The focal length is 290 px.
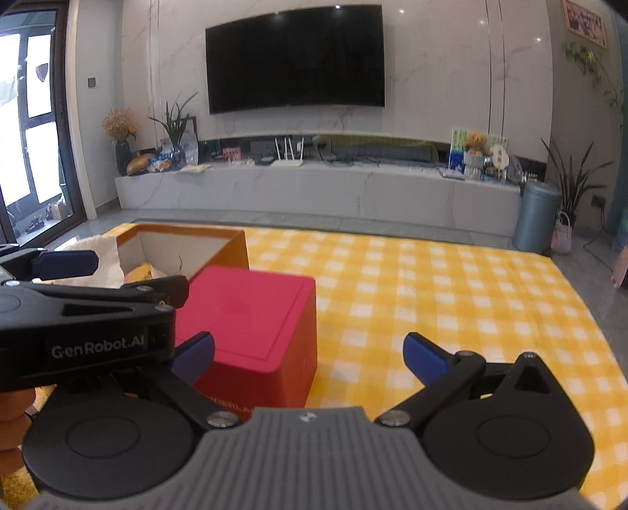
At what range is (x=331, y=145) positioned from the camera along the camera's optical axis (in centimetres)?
182.7

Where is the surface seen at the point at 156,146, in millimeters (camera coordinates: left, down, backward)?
(1332, -1004, -2127)

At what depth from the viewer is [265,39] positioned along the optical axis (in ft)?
4.763

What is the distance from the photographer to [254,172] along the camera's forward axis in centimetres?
178.6

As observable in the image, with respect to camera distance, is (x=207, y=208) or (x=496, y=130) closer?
(x=496, y=130)

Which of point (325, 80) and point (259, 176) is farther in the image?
point (259, 176)

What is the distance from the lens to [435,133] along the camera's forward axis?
160.1 centimetres

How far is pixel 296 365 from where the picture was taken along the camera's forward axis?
8.54 inches

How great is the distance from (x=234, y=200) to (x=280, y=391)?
1.880 metres

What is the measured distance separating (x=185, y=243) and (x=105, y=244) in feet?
0.407

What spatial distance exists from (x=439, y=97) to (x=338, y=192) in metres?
0.900

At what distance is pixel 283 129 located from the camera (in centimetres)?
184.2

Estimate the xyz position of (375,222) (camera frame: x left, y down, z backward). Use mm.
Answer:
(-381, -244, -1713)

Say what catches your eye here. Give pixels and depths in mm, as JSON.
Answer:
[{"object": "tablecloth", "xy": [451, 306], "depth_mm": 389}]

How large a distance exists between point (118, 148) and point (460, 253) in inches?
104.56

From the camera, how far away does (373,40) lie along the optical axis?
1.327m

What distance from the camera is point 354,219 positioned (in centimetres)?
176.9
